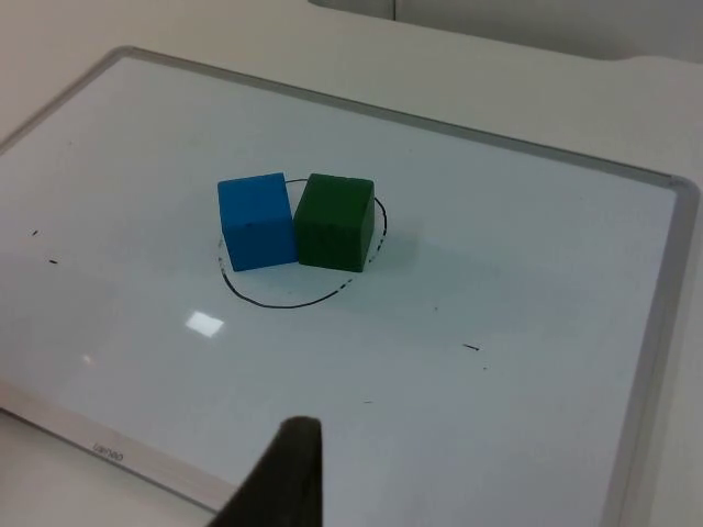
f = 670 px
From the drawn circle located at (291, 273), how far is the green cube located at (333, 222)? Reply in plain English.
The 3D distance between the drawn circle located at (291, 273) and the green cube located at (333, 222) comes to 0.060 m.

Would a 0.03 m slot accommodate the blue cube located at (255, 208) widthwise? Write 1 for yes and 0 for no.
0

What distance separates the blue cube located at (255, 208) from the camera? Reply in plain English.
From where the picture was taken, the blue cube located at (255, 208) is about 0.474 m away.

